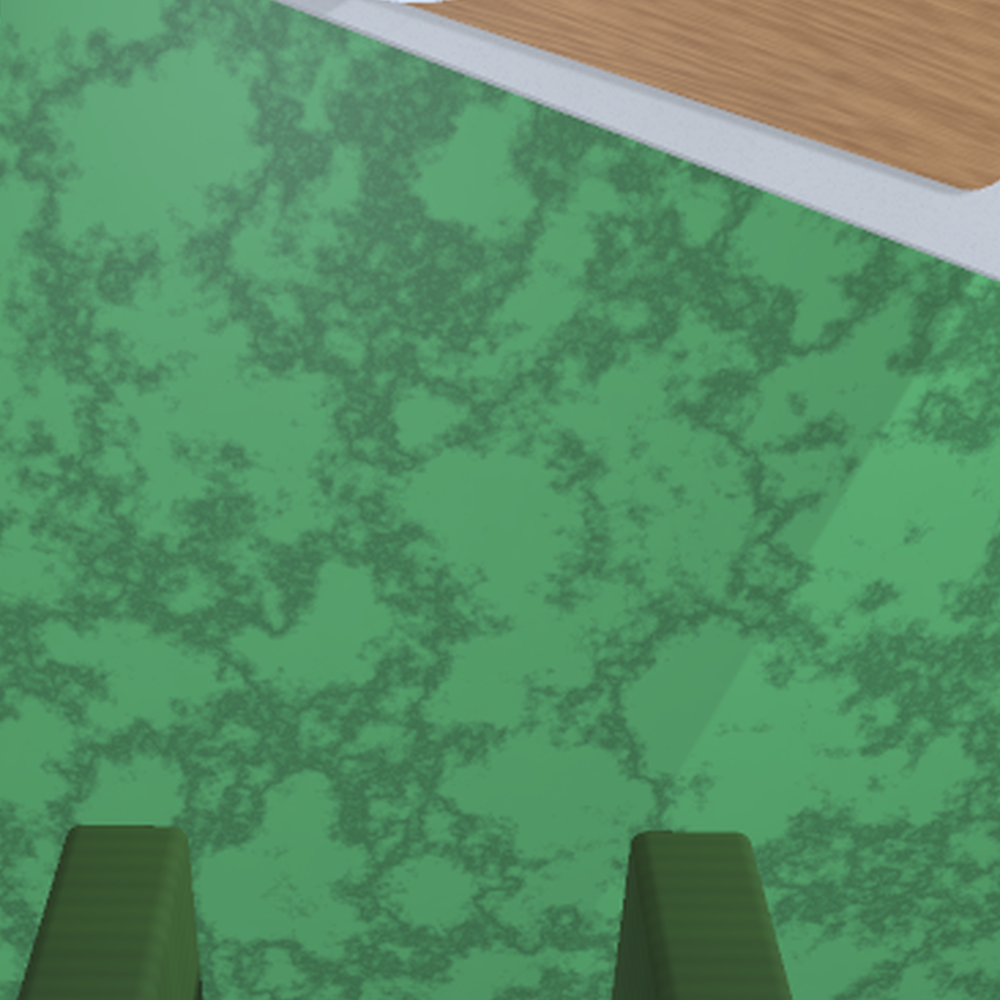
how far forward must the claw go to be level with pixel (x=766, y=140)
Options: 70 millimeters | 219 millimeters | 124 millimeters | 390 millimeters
390 millimeters
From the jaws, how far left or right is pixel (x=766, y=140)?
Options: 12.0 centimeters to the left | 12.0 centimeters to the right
12.0 centimeters to the right
